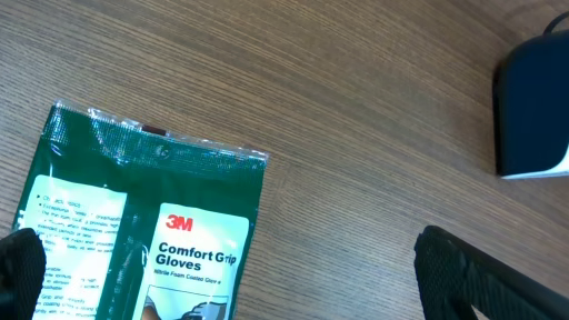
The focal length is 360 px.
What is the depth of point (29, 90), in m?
0.209
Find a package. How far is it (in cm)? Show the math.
Location: (138, 205)
Edges: (20, 203), (245, 257)
Size in pixels = √((245 − 20)² + (257 − 203)²) = 231 px
True size ≈ 13.7 cm
Depth = focal length × true size ÷ size in pixels = 360 × 13.7 ÷ 231 = 21.4 cm
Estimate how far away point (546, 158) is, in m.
0.271
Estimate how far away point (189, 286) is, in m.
0.212
